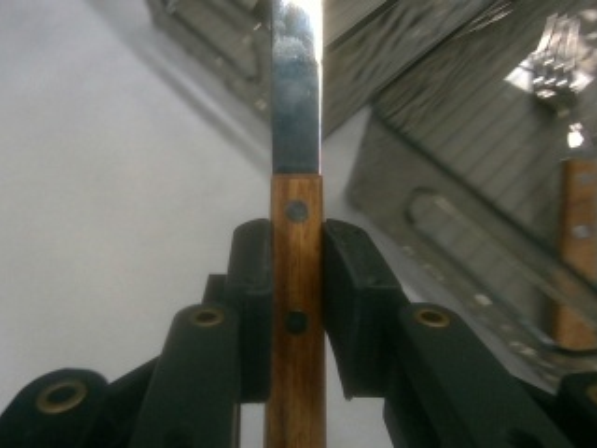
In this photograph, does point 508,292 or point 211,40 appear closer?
point 508,292

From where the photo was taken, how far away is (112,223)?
21.2 cm

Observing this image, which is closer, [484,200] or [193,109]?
[484,200]

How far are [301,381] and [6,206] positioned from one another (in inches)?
8.38

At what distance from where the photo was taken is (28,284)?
19.7cm

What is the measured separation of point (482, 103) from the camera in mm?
249

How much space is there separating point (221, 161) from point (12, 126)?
133 mm

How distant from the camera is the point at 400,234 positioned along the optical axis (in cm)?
20.5

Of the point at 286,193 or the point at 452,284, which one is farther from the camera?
the point at 452,284

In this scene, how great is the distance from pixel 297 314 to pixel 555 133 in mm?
228

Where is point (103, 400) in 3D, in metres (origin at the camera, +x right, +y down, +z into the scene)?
(-0.027, 0.024, 0.054)

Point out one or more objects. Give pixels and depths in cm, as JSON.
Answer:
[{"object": "wooden-handled fork", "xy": [581, 245], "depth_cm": 21.6}, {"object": "knife", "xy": [295, 280], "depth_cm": 8.6}]

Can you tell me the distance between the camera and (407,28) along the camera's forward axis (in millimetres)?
208

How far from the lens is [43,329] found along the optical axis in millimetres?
190

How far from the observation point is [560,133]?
245 mm

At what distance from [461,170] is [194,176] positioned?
5.82 inches

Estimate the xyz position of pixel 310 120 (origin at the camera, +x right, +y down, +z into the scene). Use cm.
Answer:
(0.3, -2.3, 9.2)

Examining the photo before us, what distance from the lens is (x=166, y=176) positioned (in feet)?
0.738
